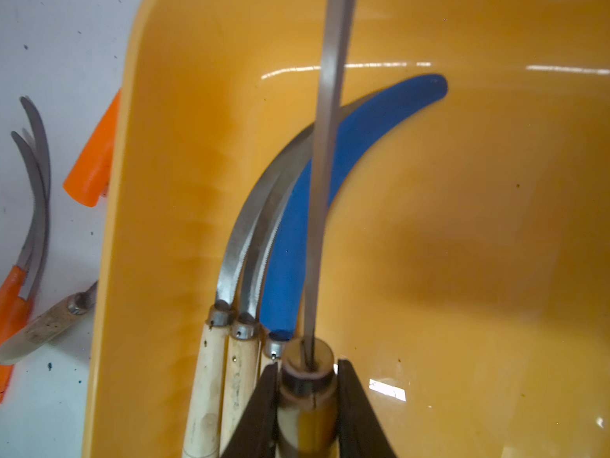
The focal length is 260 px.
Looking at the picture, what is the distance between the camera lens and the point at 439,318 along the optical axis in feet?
0.45

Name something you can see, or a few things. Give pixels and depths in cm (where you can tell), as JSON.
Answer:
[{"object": "yellow tray", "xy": [517, 196], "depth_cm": 12.5}, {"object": "wooden sickle", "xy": [325, 155]}]

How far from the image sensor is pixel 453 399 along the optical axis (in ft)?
0.45

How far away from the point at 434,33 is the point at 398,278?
117 millimetres

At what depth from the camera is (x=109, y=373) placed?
0.14 metres

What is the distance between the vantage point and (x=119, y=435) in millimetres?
151

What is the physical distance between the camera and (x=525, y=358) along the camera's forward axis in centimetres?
12.5

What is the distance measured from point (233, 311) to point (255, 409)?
113 millimetres

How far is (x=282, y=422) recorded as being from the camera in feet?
0.25

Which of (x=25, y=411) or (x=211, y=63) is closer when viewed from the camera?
(x=211, y=63)

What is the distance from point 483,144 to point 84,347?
362mm

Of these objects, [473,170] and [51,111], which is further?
[51,111]

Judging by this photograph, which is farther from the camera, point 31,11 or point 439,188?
point 31,11

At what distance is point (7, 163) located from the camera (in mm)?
307

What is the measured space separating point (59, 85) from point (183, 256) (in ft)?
0.82

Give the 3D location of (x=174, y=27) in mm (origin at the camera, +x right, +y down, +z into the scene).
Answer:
(-63, -90, 127)

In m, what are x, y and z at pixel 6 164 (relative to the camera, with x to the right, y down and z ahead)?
(-0.340, -0.069, 0.307)

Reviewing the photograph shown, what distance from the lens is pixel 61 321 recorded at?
0.24 m
